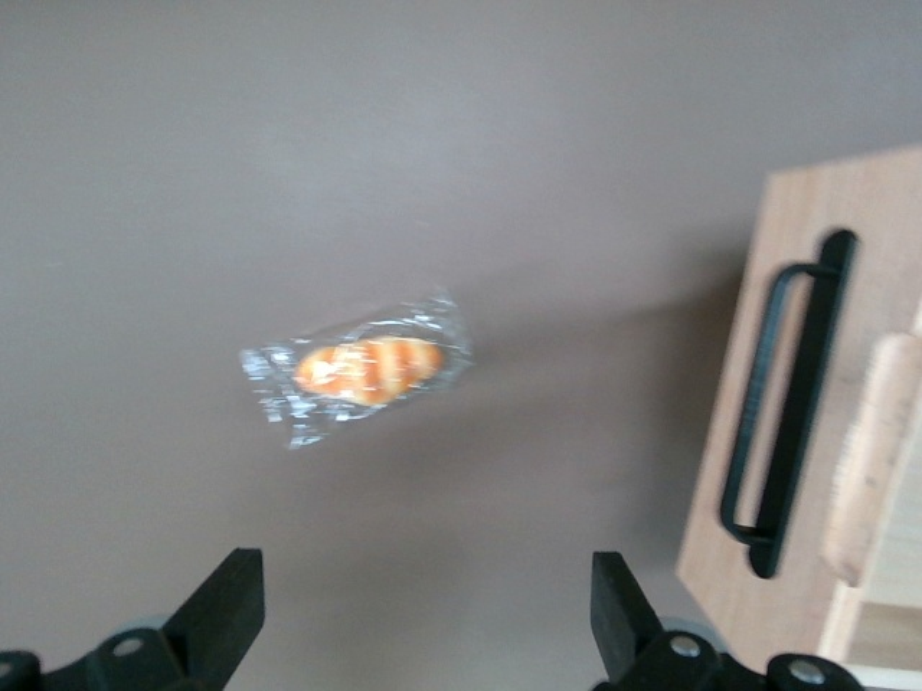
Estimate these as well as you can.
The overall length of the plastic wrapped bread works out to 8 inches.
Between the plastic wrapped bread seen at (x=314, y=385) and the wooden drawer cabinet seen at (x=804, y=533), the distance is 15 inches.
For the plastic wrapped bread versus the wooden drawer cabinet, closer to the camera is the wooden drawer cabinet.
